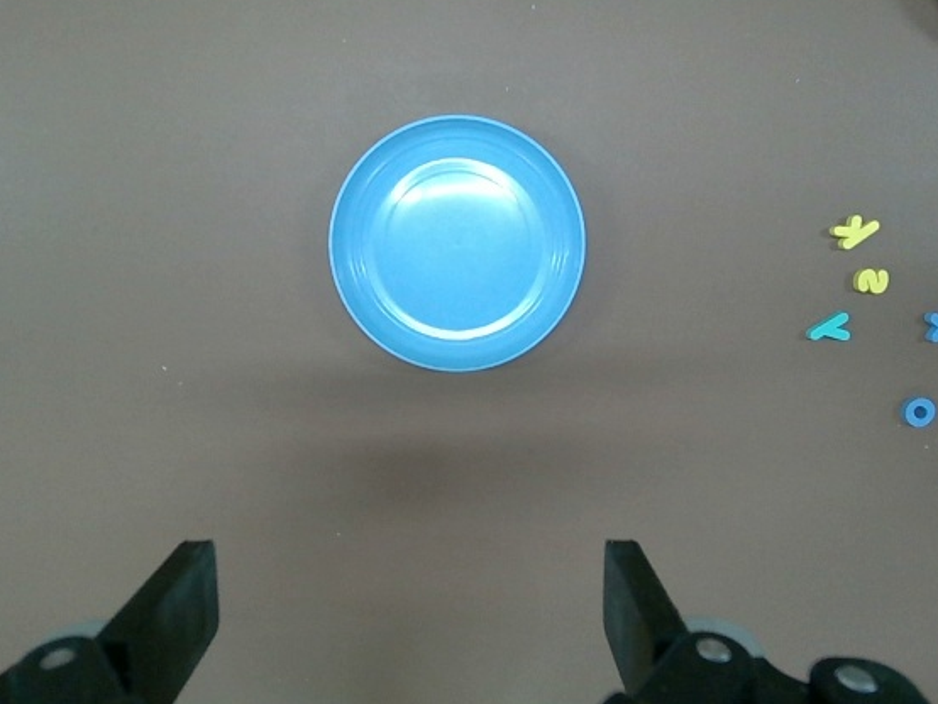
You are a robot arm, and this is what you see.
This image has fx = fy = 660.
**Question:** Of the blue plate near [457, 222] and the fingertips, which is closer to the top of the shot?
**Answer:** the blue plate near [457, 222]

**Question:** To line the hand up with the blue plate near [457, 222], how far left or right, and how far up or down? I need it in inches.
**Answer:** 0.5 inches right, 3.8 inches up

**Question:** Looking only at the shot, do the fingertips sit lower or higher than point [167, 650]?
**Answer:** higher

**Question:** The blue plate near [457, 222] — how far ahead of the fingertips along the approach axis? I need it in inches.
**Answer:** ~14.4 inches

